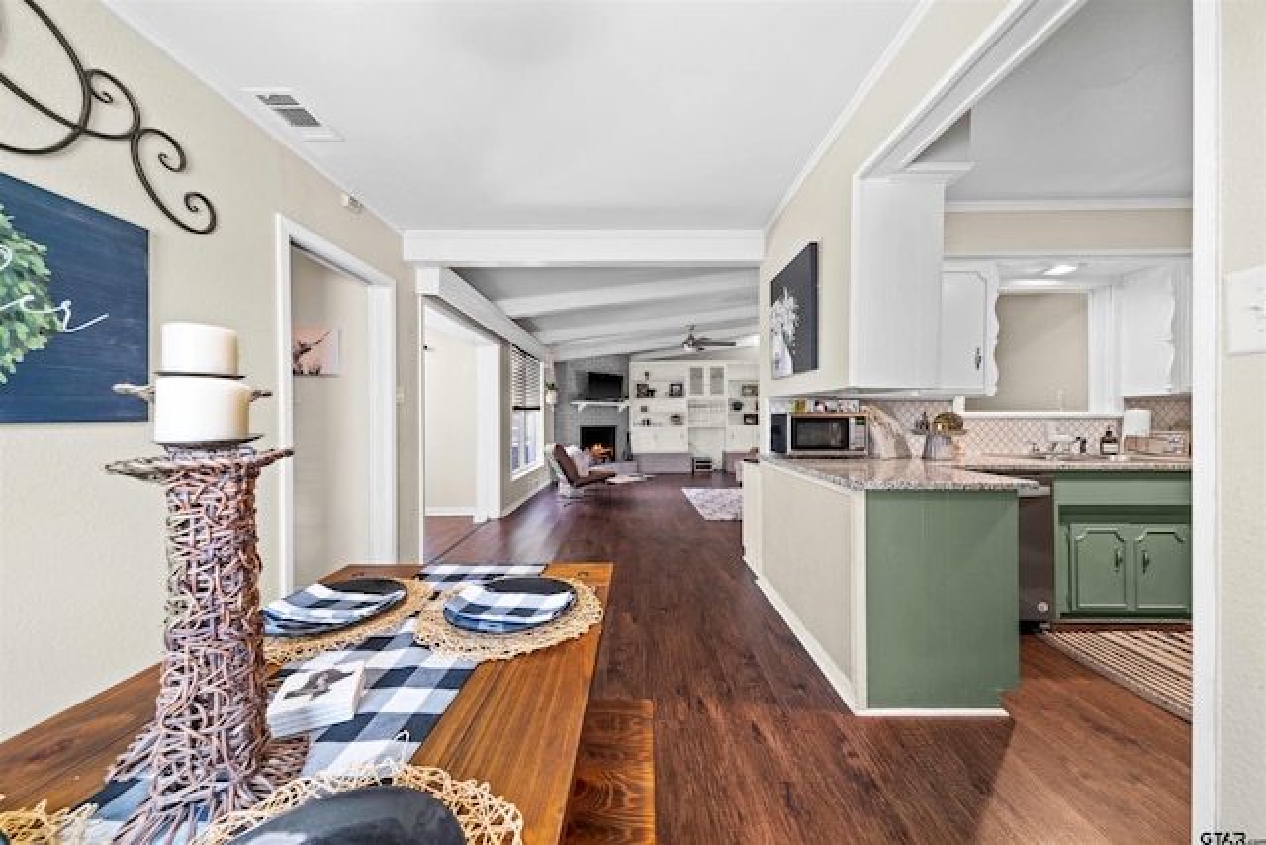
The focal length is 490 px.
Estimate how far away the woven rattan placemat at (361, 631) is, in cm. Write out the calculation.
Endpoints: (267, 661), (429, 585)
Real size ~ 32.1 cm
Size in pixels = sqrt((429 - 267)**2 + (661 - 585)**2) = 179 px
Distance = focal length * real size / size in pixels = 490 * 32.1 / 179 = 87.9 cm
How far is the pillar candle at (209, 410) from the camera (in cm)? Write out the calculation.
Endpoints: (152, 410), (250, 410)
Real size ~ 11.0 cm
Size in pixels = 250 - 152 = 98 px
Distance = focal length * real size / size in pixels = 490 * 11.0 / 98 = 55.0 cm
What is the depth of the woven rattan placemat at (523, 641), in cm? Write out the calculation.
Endpoints: (414, 631), (603, 612)
Real size ~ 33.7 cm
Size in pixels = sqrt((603 - 414)**2 + (631 - 612)**2) = 190 px
Distance = focal length * real size / size in pixels = 490 * 33.7 / 190 = 86.9 cm
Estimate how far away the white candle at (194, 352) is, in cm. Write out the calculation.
Endpoints: (160, 347), (239, 350)
Real size ~ 9.0 cm
Size in pixels = sqrt((239 - 160)**2 + (350 - 347)**2) = 79 px
Distance = focal length * real size / size in pixels = 490 * 9.0 / 79 = 55.8 cm
